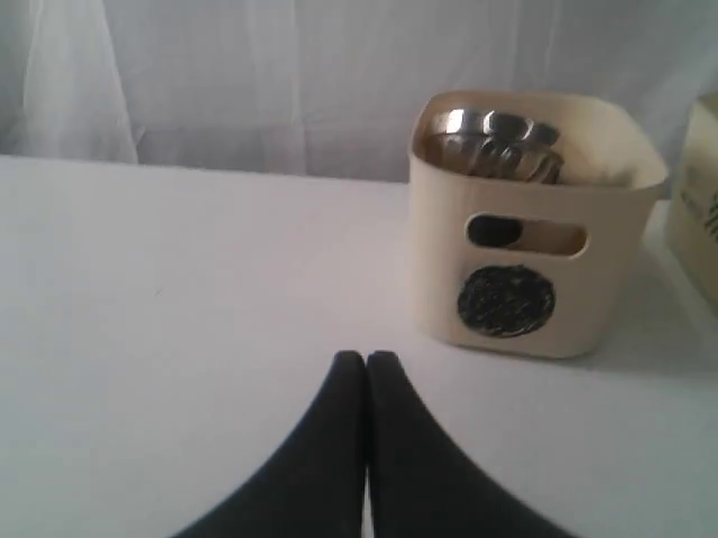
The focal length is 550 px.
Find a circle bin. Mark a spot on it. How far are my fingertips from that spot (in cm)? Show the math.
Where the fingertips would meet: pixel (364, 391), depth: about 12.0 cm
Circle bin: pixel (527, 269), depth: about 37.7 cm
Ahead = object depth - fingertip depth = 37.7 - 12.0 = 25.7 cm
Right of the fingertips: about 11.5 cm
Down from the fingertips: about -1.5 cm
Total distance = sqrt(ahead^2 + right^2 + down^2) = sqrt(25.7^2 + 11.5^2 + (-1.5)^2) = 28.2 cm
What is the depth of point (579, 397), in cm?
39.1
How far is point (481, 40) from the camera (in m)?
0.687
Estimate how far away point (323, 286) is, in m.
0.509
